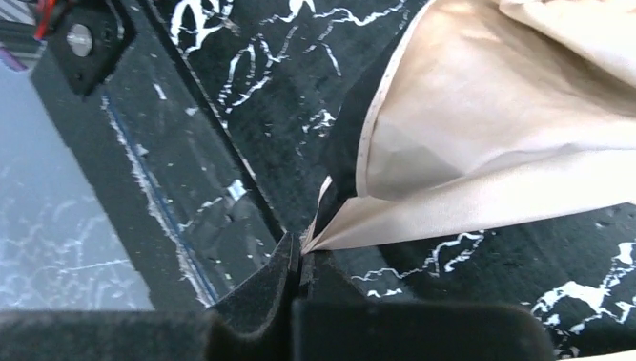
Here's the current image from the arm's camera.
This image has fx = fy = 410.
The camera's distance to point (375,263) comes out to 19.4 centimeters.
The camera's distance to point (40,155) comes out to 32.5 centimeters.
The camera's distance to point (535,280) comes out to 16.0 centimeters.
The camera's distance to point (325,5) comes out to 18.7 centimeters.
The camera's distance to point (129,271) comes out to 29.0 centimeters.
The camera's distance to point (616,223) comes out to 14.4 centimeters.
